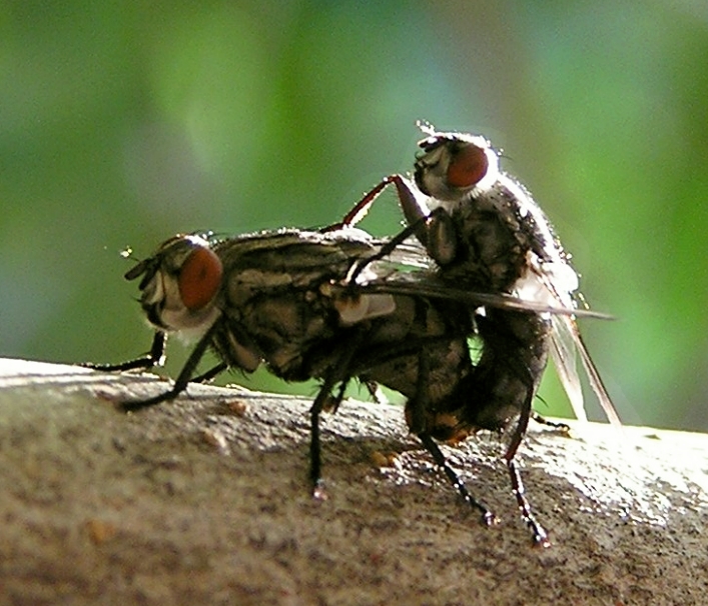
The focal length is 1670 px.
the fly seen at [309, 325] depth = 50 mm
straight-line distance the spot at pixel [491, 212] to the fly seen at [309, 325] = 7 mm
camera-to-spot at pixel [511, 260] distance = 52 mm
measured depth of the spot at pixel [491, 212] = 53 mm
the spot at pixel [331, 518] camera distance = 40 mm
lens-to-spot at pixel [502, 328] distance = 53 mm
